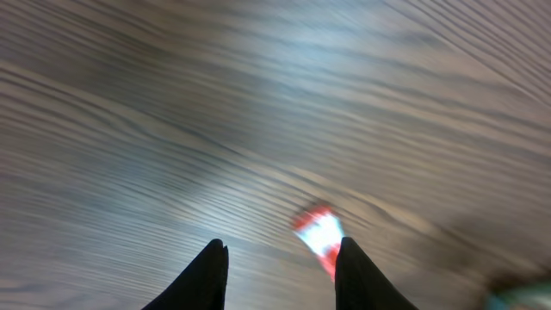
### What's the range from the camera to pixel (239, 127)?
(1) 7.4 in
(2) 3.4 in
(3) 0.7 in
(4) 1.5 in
1

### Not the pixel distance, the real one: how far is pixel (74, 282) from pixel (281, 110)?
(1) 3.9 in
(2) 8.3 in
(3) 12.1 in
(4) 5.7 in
2

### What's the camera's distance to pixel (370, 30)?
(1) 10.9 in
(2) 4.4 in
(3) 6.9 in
3

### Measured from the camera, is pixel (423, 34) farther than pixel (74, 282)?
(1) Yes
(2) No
2

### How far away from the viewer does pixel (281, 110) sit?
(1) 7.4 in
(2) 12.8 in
1

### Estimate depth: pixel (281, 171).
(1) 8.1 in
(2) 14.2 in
1

